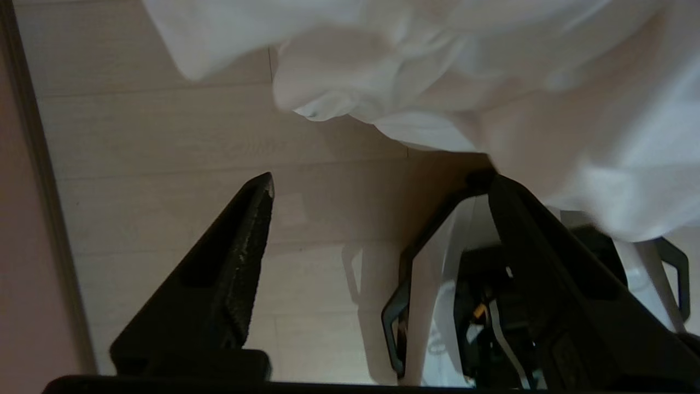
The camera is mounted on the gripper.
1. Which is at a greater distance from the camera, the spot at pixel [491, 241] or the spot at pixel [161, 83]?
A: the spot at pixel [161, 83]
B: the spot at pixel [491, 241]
A
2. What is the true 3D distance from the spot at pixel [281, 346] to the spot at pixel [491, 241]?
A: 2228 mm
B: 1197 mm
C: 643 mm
C
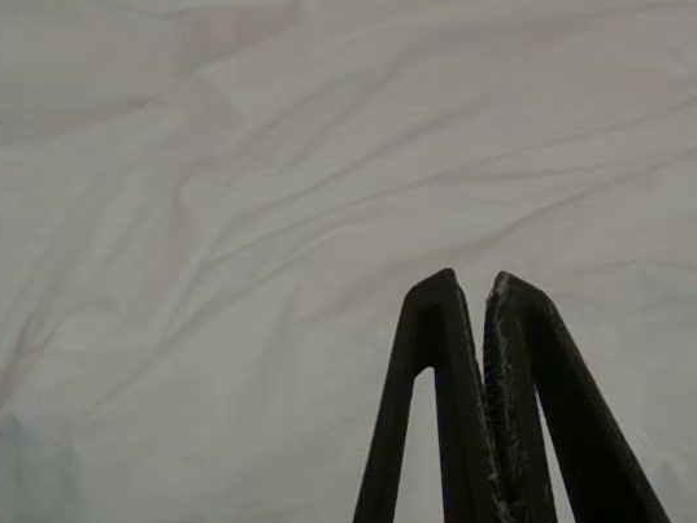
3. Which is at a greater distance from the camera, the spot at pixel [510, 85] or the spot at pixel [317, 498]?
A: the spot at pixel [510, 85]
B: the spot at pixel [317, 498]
A
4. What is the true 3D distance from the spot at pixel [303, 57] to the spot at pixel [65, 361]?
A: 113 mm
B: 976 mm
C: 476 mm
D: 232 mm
D
